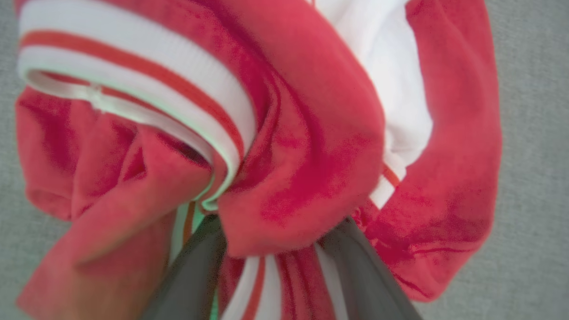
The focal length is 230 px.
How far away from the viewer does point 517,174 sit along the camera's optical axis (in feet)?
0.331

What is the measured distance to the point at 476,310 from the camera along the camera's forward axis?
0.326ft

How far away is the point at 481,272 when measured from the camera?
0.325ft

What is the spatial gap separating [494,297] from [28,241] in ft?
0.659

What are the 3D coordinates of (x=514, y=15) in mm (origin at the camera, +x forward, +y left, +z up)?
(106, -114, 72)

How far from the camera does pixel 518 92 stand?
103 mm

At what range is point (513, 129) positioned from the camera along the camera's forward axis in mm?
101

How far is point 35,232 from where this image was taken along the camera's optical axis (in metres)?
0.089

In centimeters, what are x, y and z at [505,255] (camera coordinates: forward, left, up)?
(10.0, -9.7, -4.2)

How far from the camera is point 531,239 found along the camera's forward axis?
0.333 ft

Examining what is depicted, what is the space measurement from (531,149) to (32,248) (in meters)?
0.221

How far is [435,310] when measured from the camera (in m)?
0.097

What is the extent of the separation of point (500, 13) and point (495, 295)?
132mm

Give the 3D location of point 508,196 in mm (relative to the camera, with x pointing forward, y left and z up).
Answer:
(100, -99, -16)

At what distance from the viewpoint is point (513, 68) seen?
0.340ft

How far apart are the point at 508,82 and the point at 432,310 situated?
0.107 metres
